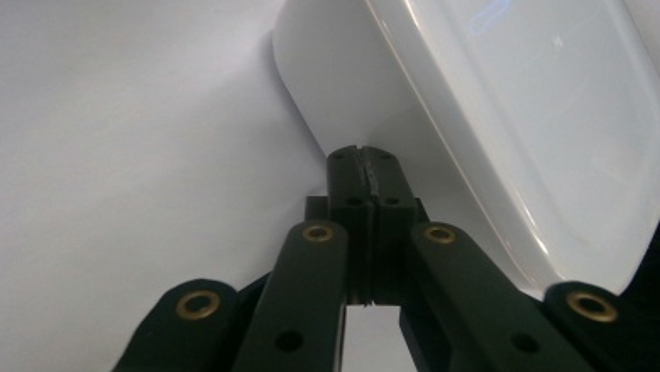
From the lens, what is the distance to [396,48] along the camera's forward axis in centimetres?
8.2

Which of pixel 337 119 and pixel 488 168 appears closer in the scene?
pixel 488 168

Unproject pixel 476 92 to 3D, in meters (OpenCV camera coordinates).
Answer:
(0.034, -0.022, 0.084)

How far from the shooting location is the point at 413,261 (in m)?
0.074

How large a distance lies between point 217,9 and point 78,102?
0.053 metres

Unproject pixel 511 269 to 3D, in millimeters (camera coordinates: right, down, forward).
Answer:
(45, 21, 90)

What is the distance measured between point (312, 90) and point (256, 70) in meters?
0.027

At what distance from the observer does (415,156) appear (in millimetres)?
94

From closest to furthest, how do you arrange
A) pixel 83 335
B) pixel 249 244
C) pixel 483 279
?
pixel 483 279 → pixel 83 335 → pixel 249 244

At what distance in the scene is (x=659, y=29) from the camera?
0.339 m

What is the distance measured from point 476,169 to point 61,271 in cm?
10.1

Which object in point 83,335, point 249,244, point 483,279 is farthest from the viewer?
point 249,244

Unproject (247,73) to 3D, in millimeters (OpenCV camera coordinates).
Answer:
(-27, -38, 123)

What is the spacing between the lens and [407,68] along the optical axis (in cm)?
8.3

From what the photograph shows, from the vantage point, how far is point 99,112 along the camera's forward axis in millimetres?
99

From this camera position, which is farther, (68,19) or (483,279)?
(68,19)

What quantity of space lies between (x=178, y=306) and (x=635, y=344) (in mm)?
70

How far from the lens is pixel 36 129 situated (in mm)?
91

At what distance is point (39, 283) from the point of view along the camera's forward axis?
8.5 cm

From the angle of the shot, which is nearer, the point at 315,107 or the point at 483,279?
the point at 483,279

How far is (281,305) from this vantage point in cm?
5.9

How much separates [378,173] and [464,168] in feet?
0.068

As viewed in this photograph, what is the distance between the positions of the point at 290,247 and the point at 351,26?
54mm
